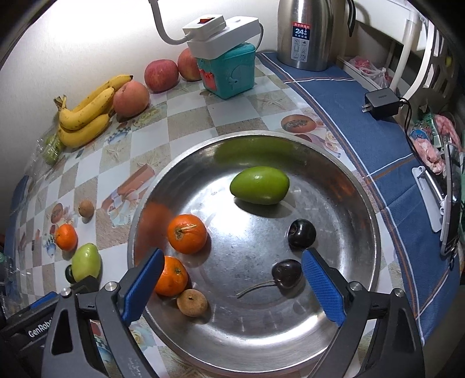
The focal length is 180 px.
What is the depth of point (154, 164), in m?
0.217
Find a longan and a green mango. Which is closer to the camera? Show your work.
Longan: at (192, 302), depth: about 12.9 cm
Green mango: at (259, 189), depth: about 15.6 cm
Compare the depths: 12.9 < 15.6
Closer: longan
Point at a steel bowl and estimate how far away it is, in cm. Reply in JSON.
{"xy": [366, 209], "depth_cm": 13.3}
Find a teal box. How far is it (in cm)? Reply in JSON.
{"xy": [229, 71], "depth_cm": 21.1}
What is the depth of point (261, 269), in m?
0.156
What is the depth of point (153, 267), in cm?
8.8
